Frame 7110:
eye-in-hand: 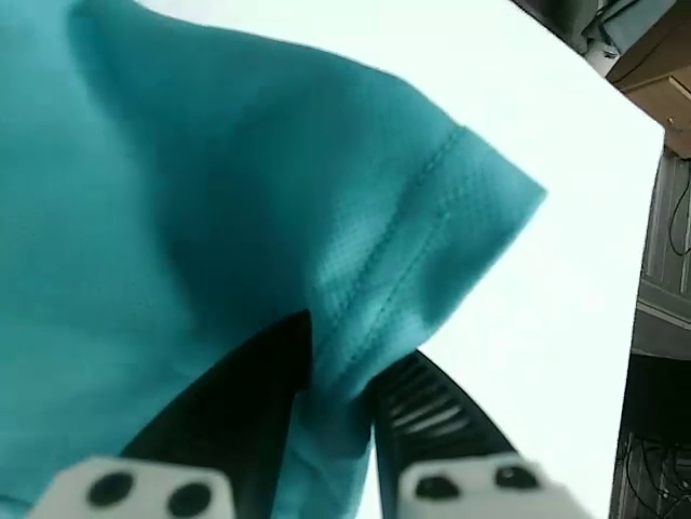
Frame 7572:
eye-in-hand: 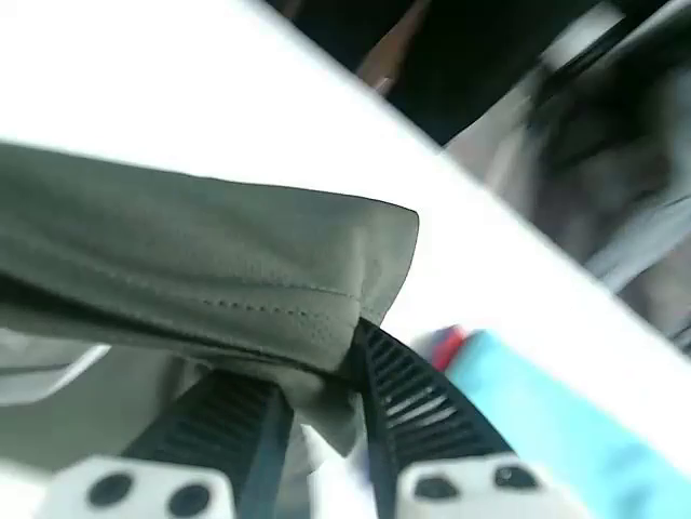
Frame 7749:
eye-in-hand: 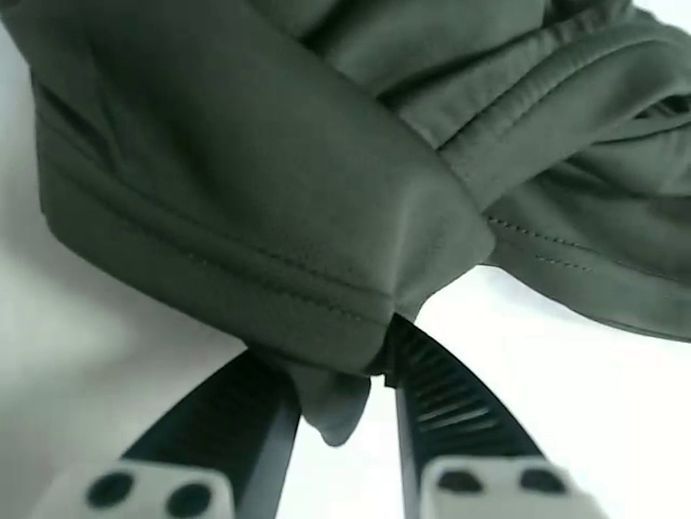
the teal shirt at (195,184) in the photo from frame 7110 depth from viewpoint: 16.1 centimeters.
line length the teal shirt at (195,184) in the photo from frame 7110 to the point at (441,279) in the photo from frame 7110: 9.0 centimeters.
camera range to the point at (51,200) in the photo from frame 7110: 14.9 centimeters.
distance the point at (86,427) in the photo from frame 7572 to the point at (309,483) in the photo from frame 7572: 12.5 centimeters.
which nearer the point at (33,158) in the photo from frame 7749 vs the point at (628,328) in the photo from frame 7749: The point at (33,158) in the photo from frame 7749.
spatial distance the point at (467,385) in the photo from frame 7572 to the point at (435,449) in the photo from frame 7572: 21.1 centimeters.
